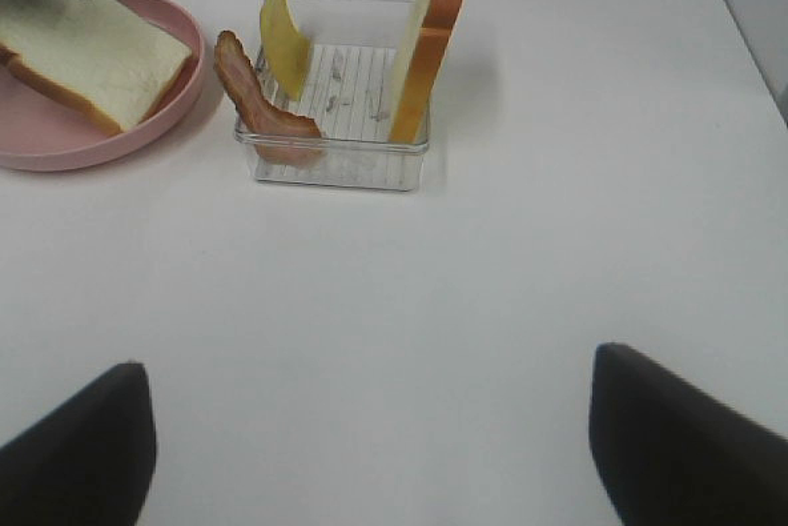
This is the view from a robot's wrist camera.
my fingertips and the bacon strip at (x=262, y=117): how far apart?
About 36.1 cm

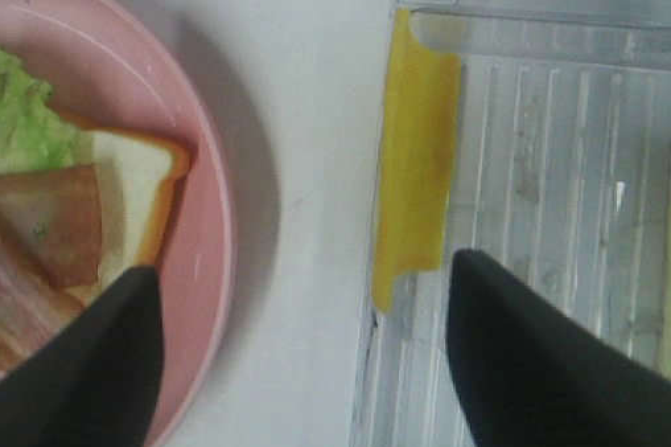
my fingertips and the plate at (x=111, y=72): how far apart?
About 17.2 cm

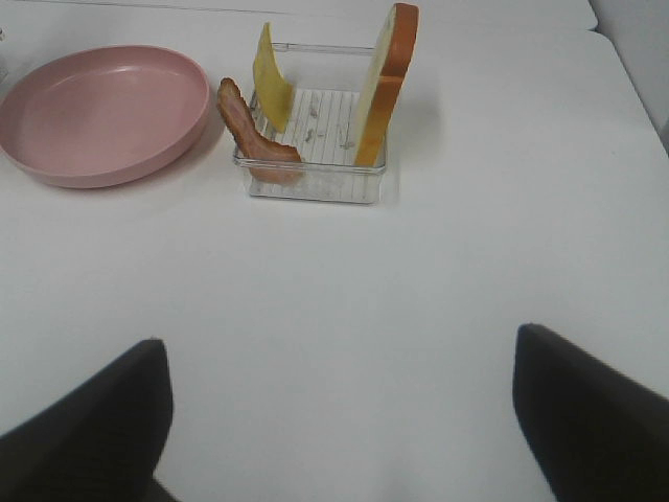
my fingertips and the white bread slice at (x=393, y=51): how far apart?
About 34.8 cm

